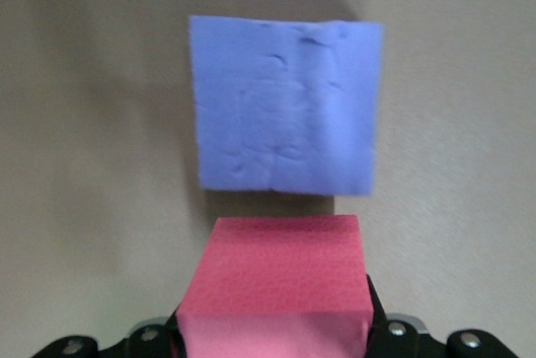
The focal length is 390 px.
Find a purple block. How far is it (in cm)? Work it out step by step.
Pixel: (286, 90)
Opposite edges: (195, 102), (375, 109)
Span in the image = √((375 - 195)² + (109 - 102)²) = 180 px
Physical span ≈ 5.8 cm
Depth = focal length × physical span / span in the image = 390 × 5.8 / 180 = 12.6 cm
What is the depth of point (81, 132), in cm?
19.8
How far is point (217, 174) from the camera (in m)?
0.13
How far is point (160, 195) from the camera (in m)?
0.21
